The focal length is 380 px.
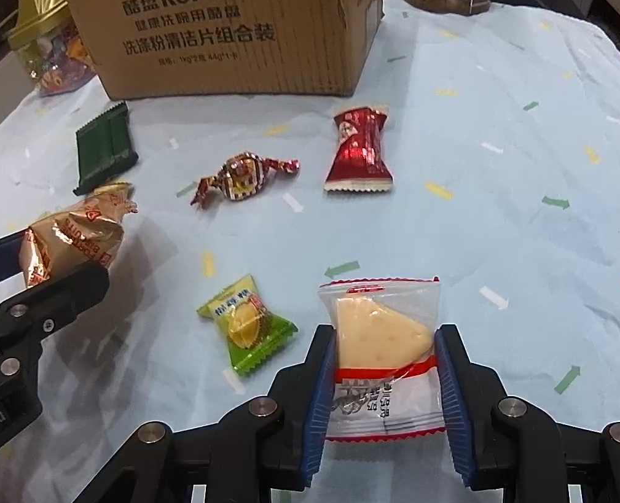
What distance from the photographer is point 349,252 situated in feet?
0.58

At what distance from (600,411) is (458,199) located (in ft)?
0.41

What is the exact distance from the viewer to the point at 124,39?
237 millimetres

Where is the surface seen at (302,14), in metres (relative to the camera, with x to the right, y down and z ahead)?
(-0.011, -0.139, 0.194)

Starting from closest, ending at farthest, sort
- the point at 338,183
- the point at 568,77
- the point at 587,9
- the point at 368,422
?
the point at 368,422, the point at 338,183, the point at 568,77, the point at 587,9

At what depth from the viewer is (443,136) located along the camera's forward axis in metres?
0.21

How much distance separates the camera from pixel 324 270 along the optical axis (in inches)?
6.87

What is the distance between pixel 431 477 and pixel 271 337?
8.3cm

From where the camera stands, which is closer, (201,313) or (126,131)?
(201,313)

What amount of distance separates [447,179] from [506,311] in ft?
0.26

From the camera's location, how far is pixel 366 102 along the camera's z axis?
0.24m

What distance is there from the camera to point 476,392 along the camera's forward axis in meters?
0.08

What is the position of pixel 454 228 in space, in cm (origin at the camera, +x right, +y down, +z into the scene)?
(6.9, -1.1, 17.4)

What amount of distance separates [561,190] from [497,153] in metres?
0.04

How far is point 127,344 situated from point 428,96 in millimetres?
237

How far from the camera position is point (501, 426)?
0.06m

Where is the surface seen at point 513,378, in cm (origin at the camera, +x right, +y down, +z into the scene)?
(7.9, 5.3, 13.0)

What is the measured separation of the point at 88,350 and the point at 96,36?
0.24 metres

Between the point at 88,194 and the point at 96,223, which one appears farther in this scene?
the point at 88,194

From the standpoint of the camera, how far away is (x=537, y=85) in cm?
22.7

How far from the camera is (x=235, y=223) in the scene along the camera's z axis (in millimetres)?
199

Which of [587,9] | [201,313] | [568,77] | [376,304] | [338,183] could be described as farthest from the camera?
[587,9]
